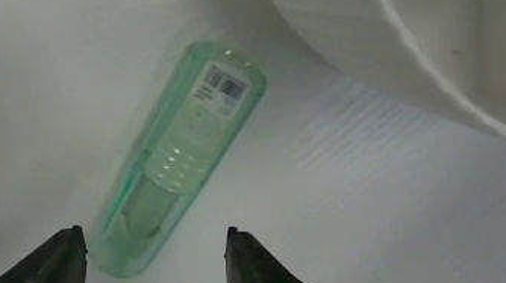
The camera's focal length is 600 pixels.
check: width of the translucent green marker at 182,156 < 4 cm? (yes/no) yes
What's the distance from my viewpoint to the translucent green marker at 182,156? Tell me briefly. The camera is 19.2 cm from the translucent green marker at 182,156.
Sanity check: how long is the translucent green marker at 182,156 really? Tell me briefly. It's about 8.5 cm long.
